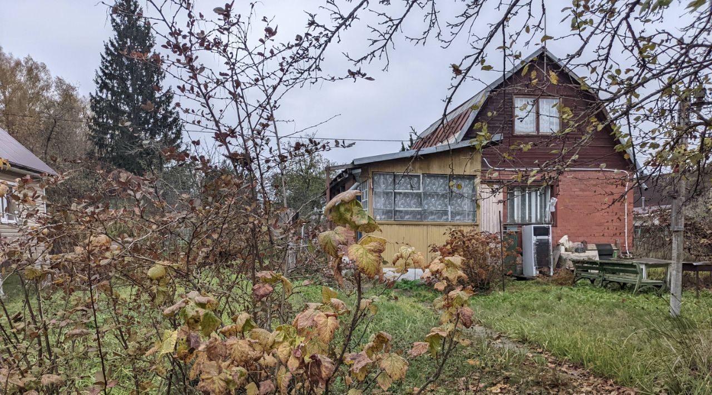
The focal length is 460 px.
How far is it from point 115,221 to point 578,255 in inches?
480

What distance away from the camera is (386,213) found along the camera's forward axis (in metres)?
11.8

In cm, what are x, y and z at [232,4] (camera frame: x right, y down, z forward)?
(-74, -115, 274)

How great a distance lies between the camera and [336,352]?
8.50 feet

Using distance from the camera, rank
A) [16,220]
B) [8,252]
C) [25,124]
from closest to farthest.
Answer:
[8,252] → [16,220] → [25,124]

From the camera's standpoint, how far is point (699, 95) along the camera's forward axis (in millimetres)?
3857

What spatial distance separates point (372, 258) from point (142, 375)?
2.18m

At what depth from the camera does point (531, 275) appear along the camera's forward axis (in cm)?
1197

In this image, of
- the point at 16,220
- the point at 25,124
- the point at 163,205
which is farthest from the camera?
the point at 25,124

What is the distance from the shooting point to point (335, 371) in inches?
85.9

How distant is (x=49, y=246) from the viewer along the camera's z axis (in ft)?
9.08

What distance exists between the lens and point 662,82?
343cm

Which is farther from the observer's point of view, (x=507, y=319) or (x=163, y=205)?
(x=507, y=319)

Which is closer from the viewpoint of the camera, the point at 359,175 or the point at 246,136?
the point at 246,136

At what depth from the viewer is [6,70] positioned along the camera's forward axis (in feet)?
75.8

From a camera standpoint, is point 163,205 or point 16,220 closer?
point 163,205

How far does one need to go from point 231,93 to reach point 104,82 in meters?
30.9

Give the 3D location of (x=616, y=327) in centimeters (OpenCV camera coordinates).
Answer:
(321, 161, 566)

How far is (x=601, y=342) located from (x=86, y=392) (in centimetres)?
461

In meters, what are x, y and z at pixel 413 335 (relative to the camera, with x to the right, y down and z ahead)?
(0.66, 1.57, 5.24)

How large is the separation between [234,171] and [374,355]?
6.08ft

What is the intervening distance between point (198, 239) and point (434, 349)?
181 cm

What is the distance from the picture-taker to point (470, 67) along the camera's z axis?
10.3ft
